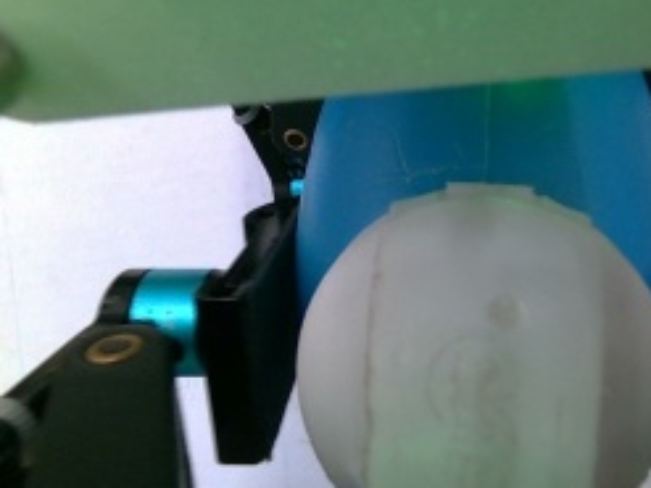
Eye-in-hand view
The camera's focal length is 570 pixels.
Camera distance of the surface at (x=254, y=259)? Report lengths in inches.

3.5 in

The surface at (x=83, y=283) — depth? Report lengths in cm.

40.0 cm

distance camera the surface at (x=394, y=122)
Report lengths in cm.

7.9 cm

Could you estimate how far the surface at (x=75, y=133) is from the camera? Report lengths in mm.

393 mm

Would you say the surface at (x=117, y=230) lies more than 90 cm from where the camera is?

no

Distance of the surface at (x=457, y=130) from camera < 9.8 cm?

yes

